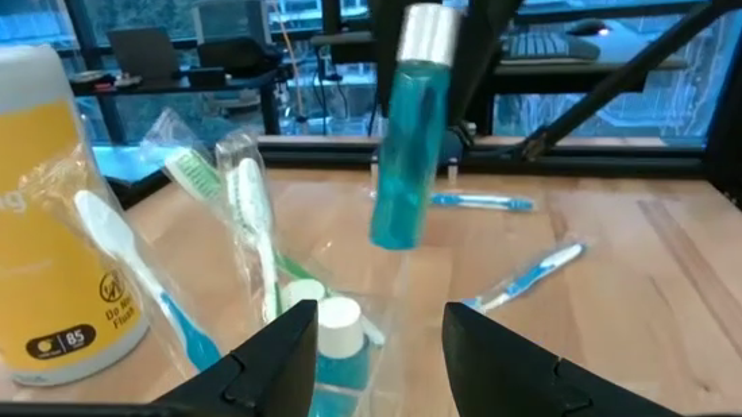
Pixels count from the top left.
> Teleop check — nudging the hand 5 cm forward, would it still be short of the tube?
yes
> Teleop check — nudging the hand 30 cm forward, would it still be short of the canister?
no
> is the tube left of the jaws
no
> Please say whether the canister lies to the right of the robot's hand.
no
